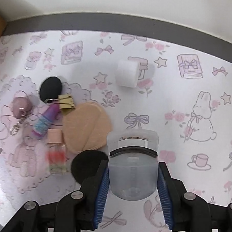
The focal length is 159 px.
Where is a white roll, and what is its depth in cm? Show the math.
Location: (127, 73)
Endpoints: (115, 72), (138, 75)
Apparent size = sqrt((138 - 115)**2 + (75 - 72)**2) = 23 px
Real size ~ 3.0 cm
Distance from the camera = focal length * real size / apparent size = 159 * 3.0 / 23 = 20.7 cm
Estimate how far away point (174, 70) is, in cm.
21.2
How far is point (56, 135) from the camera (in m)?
0.187
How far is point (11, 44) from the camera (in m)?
0.234
